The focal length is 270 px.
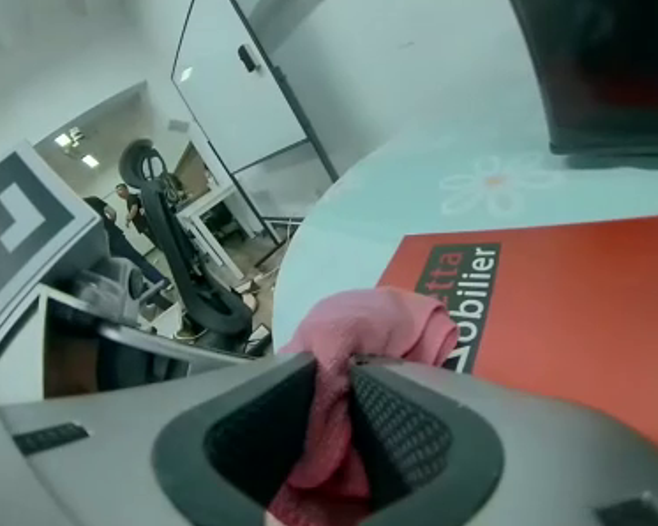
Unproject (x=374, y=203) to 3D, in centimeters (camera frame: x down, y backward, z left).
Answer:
(-9.2, -40.7, -7.3)

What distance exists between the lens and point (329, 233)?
1.337ft

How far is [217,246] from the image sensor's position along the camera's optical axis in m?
2.191

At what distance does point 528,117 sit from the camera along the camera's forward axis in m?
0.348

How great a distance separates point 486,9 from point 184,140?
10.229 ft

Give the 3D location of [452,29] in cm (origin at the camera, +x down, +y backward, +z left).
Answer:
(-70.7, -58.3, -38.9)

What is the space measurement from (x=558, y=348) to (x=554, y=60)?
24.1 centimetres

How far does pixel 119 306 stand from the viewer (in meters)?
0.102

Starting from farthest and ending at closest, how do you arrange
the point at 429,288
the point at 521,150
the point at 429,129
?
the point at 429,129, the point at 521,150, the point at 429,288

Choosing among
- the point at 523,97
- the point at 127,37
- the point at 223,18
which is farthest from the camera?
the point at 127,37

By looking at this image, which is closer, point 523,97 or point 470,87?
point 523,97

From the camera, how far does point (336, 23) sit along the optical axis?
806 millimetres

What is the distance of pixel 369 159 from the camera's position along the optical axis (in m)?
0.618

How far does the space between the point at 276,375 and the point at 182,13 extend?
2125 millimetres

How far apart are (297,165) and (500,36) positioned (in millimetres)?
1379

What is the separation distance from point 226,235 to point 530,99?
10.762 feet

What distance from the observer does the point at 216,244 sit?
2173 millimetres

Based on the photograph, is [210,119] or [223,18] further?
[210,119]

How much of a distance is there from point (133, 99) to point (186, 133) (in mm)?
948

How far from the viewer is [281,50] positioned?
1.066 meters

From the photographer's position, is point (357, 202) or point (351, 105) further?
point (351, 105)

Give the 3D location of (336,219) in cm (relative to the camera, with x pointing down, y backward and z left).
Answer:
(-7.2, -43.8, -1.2)

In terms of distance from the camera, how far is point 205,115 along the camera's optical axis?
1498mm
